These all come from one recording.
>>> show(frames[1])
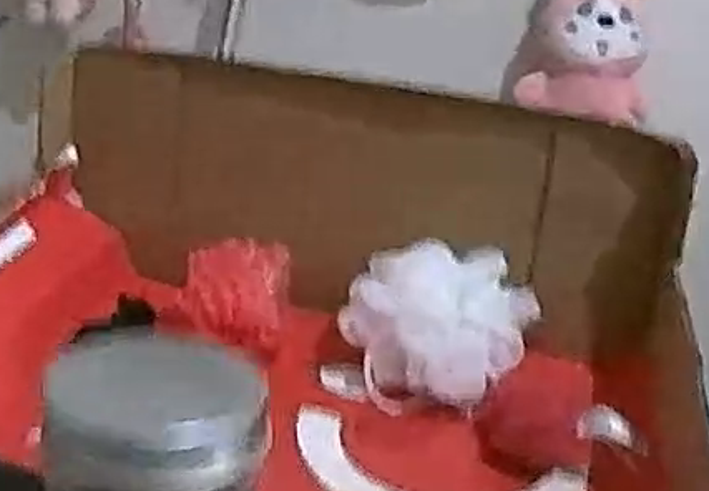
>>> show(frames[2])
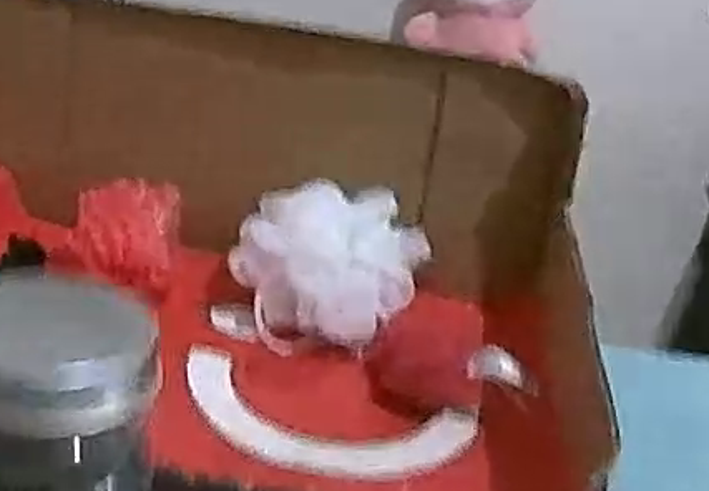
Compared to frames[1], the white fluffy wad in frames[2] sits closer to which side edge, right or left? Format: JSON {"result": "left"}
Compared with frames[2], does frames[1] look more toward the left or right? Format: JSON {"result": "left"}
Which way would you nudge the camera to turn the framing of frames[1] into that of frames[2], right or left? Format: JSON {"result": "right"}
